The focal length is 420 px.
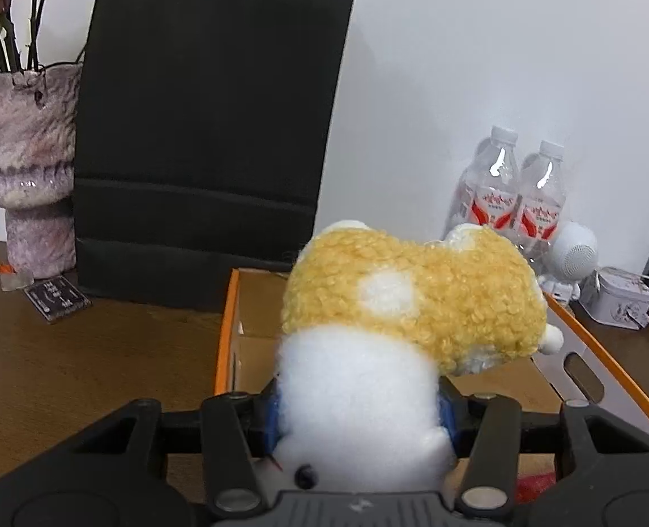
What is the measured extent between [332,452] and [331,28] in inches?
13.33

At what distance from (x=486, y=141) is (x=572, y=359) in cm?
27.9

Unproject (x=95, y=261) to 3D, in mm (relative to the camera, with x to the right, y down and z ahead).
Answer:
(-241, -4, 398)

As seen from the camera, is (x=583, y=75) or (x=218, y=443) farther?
(x=583, y=75)

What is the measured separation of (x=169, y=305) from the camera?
16.58 inches

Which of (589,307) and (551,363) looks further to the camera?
(589,307)

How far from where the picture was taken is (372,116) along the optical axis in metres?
0.467

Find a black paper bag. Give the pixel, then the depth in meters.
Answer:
(206, 134), 0.361 meters

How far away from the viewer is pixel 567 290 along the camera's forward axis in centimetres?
51.4

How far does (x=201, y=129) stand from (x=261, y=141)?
56 mm

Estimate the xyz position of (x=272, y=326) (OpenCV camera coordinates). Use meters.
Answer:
(-0.049, 0.059, 0.396)

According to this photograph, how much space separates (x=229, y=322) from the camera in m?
0.293

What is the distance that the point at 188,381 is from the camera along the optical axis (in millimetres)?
332

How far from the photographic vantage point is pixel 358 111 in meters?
0.464

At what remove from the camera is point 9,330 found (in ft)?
1.091

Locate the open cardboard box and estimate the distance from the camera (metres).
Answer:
(614, 373), 0.298 metres

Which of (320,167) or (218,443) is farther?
(320,167)

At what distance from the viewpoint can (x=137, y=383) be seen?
0.317 m

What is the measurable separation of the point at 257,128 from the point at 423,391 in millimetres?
307
